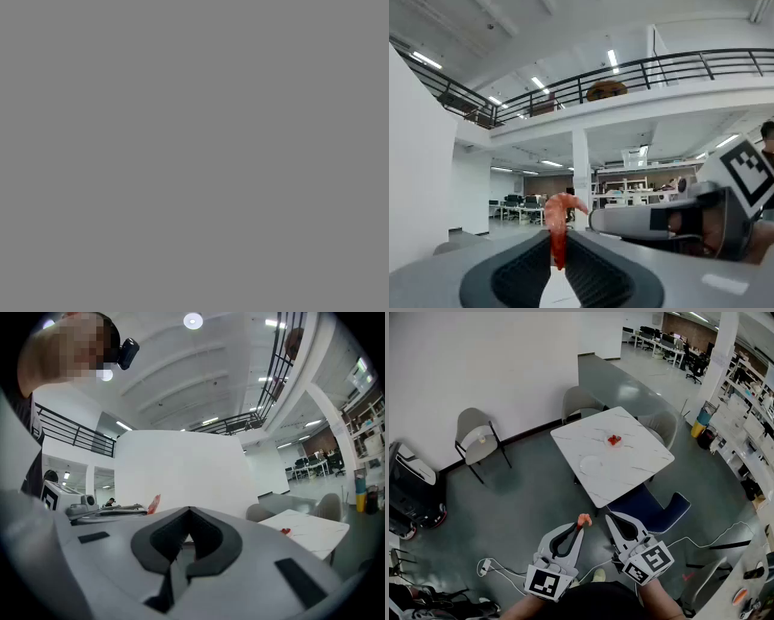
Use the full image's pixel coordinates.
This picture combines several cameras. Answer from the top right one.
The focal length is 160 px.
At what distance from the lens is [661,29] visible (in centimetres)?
328.0

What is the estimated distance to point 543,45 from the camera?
13.010 ft

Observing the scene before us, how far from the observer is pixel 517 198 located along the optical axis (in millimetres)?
6481

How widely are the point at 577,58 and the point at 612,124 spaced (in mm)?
4320

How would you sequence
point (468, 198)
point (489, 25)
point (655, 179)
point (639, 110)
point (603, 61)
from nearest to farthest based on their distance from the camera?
point (639, 110) → point (489, 25) → point (468, 198) → point (603, 61) → point (655, 179)

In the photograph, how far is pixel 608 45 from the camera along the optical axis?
16.696 ft

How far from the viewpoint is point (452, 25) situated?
10.060ft

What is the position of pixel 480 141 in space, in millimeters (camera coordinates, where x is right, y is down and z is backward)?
(-2384, -308, -3259)

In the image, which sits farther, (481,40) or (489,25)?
(481,40)

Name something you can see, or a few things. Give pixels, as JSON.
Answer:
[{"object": "shrimp", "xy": [558, 222]}]

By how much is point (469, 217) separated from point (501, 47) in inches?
227.73

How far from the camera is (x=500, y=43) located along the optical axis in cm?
432.7

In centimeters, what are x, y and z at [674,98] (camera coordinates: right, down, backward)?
(160.5, -93.8, -247.7)

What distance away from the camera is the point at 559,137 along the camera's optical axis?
323.4 cm

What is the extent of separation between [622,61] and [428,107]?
6484 millimetres

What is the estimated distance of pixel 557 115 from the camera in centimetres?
295.8

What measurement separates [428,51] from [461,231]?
628.7cm

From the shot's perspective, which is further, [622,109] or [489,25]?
[489,25]
